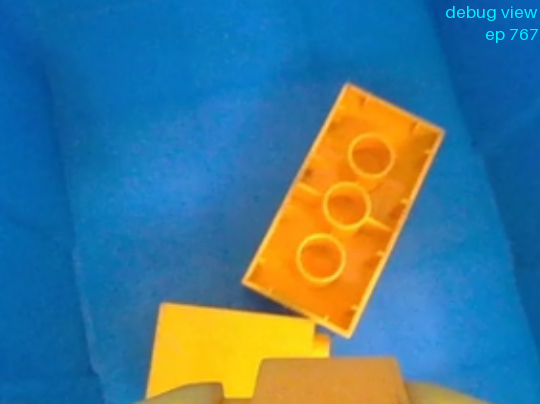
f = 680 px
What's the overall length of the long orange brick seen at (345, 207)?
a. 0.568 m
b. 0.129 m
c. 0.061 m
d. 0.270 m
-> c.
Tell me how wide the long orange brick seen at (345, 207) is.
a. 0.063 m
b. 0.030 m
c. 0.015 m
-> b.
